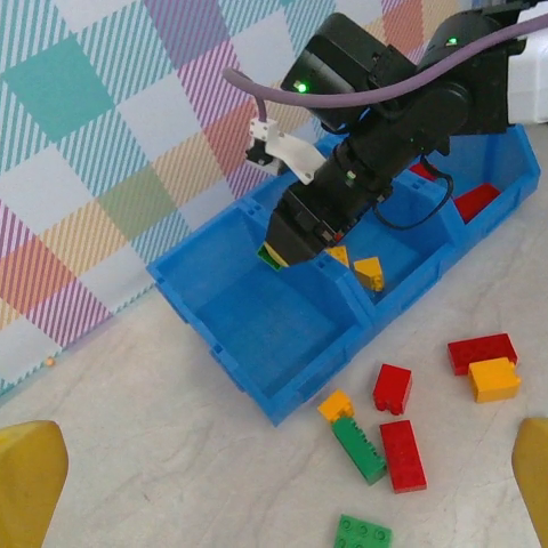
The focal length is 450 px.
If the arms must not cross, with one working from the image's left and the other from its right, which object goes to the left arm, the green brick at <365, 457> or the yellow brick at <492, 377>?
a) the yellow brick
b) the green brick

b

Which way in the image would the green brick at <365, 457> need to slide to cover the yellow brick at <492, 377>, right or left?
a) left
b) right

b

